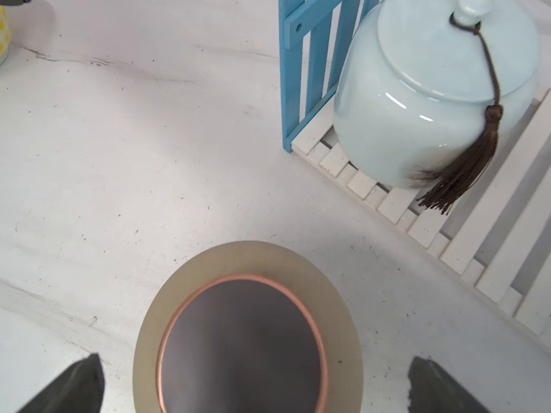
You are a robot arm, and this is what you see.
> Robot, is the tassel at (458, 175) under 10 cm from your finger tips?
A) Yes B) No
B
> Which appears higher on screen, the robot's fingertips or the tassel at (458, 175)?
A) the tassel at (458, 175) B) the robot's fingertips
A
